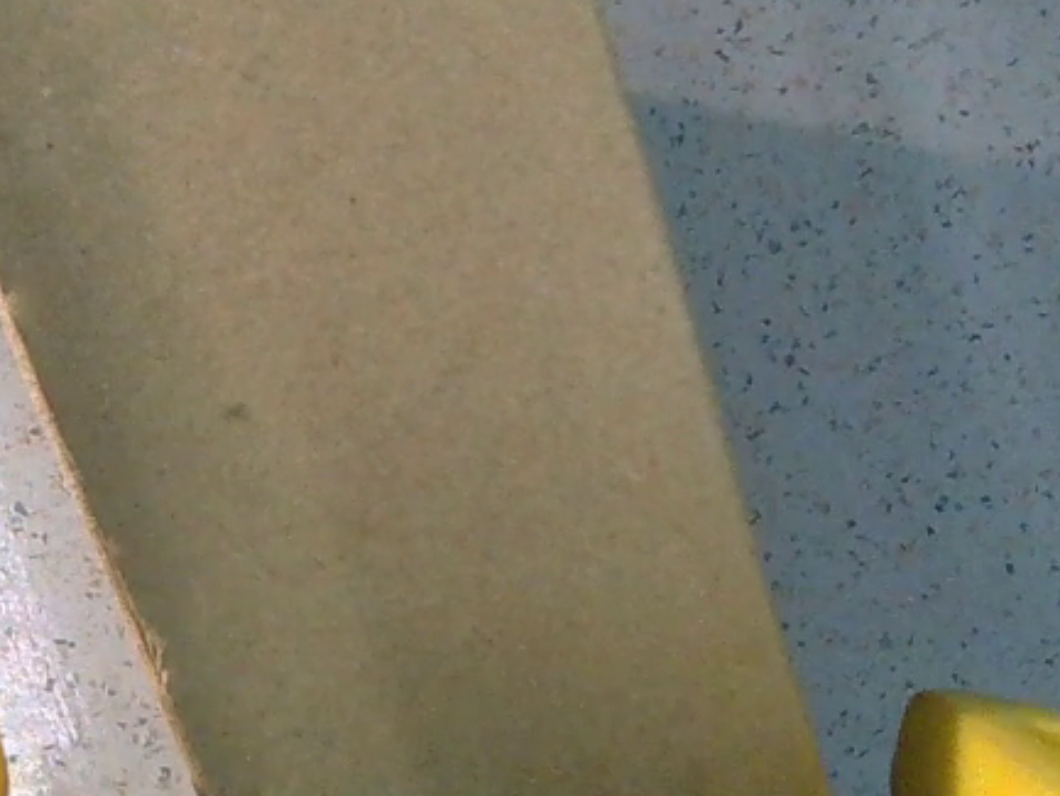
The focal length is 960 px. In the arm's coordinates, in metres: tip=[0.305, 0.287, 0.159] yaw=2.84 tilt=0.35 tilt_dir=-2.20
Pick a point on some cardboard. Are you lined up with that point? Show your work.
Cardboard: pixel (263, 67)
Going straight down, the gripper lands at: (446, 740)
Error right in the image ~ -0.015 m
Error up in the image ~ 0.060 m
Image right, in the arm's axes = (cos(yaw), sin(yaw)) = (cos(2.84), sin(2.84)) = (-0.955, 0.297)
Image up, in the arm's axes = (-sin(yaw), cos(yaw)) = (-0.297, -0.955)
Move = error right * image right + error up * image up = -0.015 * (-0.955, 0.297) + 0.060 * (-0.297, -0.955) = (-0.003, -0.062) m
Target = tip + move = (0.305, 0.287) + (-0.003, -0.062) = (0.302, 0.225) m
Distance to move = sqrt((-0.003)**2 + (-0.062)**2) = 0.062 m
Lined up (within 0.02 m)? 0.062 >= 0.02, so no
